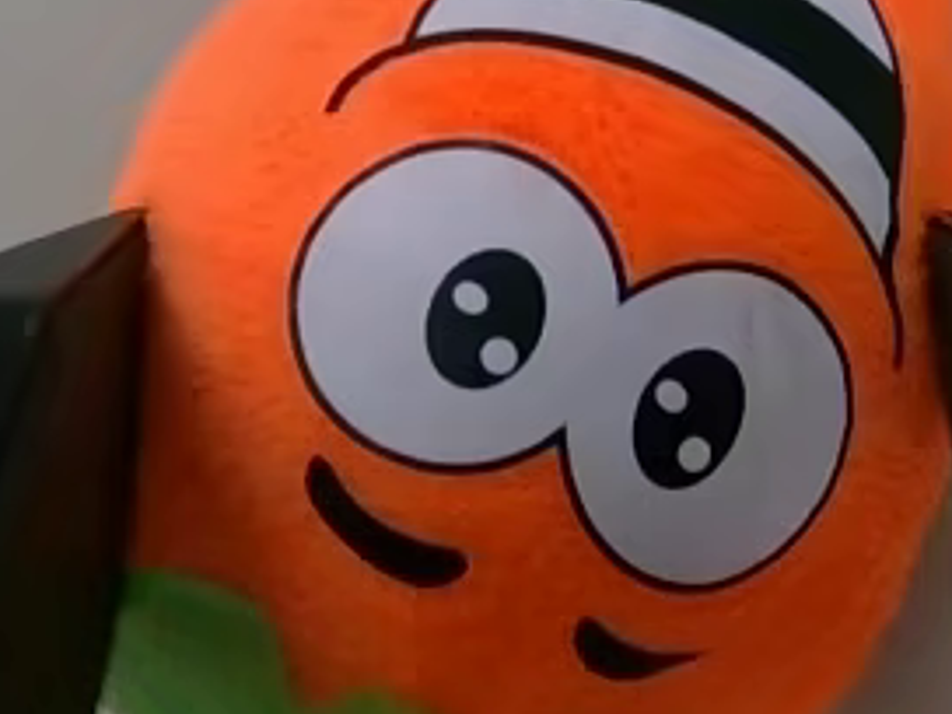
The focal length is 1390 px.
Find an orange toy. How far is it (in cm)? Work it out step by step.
Location: (537, 187)
Endpoints: (160, 288), (915, 251)
Apparent size = √((915 − 160)² + (288 − 251)²) = 756 px
Physical size ≈ 5.5 cm
Depth = focal length × physical size / apparent size = 1390 × 5.5 / 756 = 10.1 cm
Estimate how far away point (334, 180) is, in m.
0.095
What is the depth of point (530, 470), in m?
0.090
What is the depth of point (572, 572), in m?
0.091
